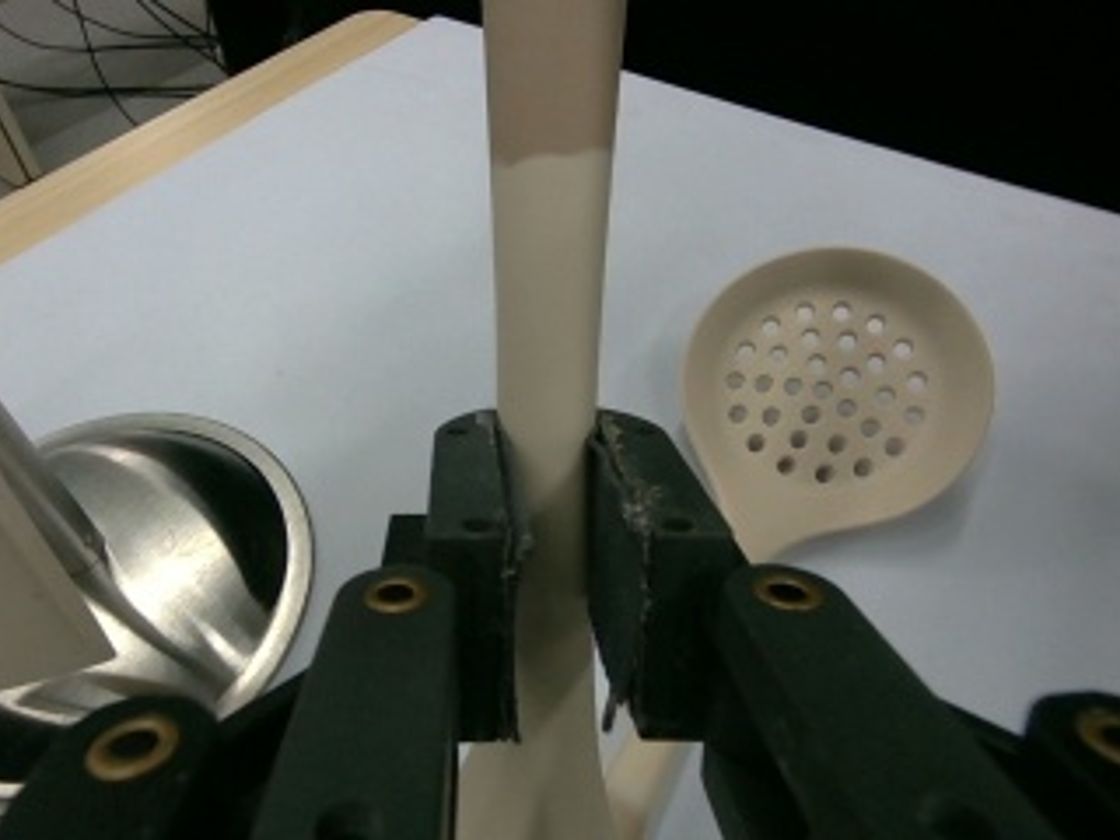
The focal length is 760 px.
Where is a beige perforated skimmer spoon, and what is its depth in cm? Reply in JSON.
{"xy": [841, 386], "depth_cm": 27.3}
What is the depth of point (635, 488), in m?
0.084
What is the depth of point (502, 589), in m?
0.075
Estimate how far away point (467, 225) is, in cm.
38.7
